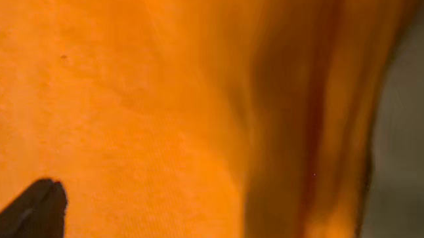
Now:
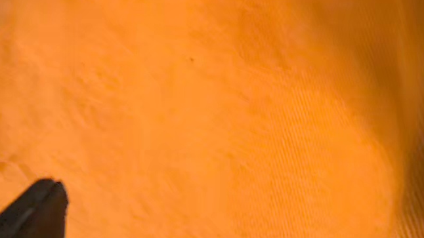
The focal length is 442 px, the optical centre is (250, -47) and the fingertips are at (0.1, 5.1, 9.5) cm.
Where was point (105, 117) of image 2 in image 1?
out of view
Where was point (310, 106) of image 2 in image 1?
[182, 93]
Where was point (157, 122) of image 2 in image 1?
[35, 130]
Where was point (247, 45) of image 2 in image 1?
[118, 35]
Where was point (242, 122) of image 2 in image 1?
[117, 118]
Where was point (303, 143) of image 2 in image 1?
[178, 134]
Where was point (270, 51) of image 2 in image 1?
[140, 39]
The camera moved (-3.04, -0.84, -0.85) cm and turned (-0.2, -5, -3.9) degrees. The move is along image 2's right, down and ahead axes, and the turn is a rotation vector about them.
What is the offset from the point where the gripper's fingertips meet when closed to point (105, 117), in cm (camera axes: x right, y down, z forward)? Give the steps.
Match in image 1: out of view, so can't triangulate
Depth ≈ 18.8 cm
Right of the camera ≈ -6.2 cm
Down from the camera ≈ 6.5 cm
Offset = (right, down, depth) - fingertips = (-6.2, 6.5, 18.8) - (0.1, 5.1, 9.5) = (-6.3, 1.4, 9.3) cm
Between the fingers? no
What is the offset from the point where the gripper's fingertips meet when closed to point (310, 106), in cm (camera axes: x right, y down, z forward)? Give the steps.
Match in image 1: (182, 93)
Lens distortion: small
Corrected for the turn = (182, 93) rotated by (0.2, 5, 3.9) degrees = (212, 86)
Shift in x = 212 - 310 = -98 px
Pixels from centre = 212 - 250 = -38 px
Depth = (focal length * move right - pixels from centre * move ahead) / shift = (442 * (-3.04) - (-38) * (-0.85)) / (-98) = (-1343.68 - 32.3) / (-98) = -1375.98 / (-98) = 14.0 cm
Right of the camera ≈ 1.9 cm
Down from the camera ≈ 4.5 cm
Offset = (right, down, depth) - fingertips = (1.9, 4.5, 14.0) - (0.1, 5.1, 9.5) = (1.8, -0.6, 4.5) cm
Between the fingers? no
